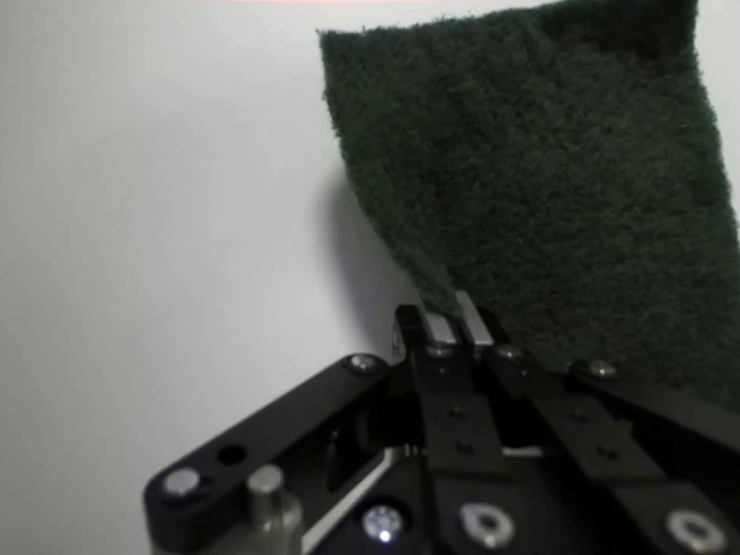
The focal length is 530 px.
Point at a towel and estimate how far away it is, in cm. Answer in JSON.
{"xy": [561, 193], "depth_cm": 16.5}
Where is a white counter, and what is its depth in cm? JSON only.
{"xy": [143, 232], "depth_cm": 19.2}
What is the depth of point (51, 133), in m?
0.191
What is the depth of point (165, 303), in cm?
19.2
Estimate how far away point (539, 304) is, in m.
0.170
